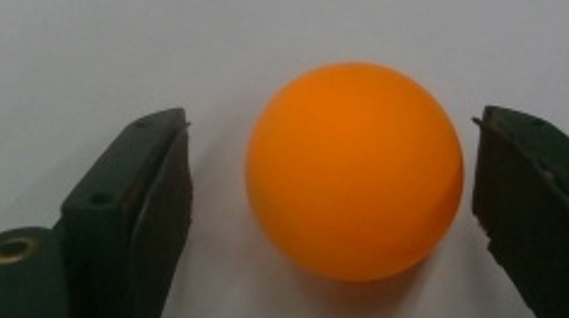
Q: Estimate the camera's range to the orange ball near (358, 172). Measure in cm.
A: 8.2 cm
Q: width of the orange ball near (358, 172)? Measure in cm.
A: 3.7 cm
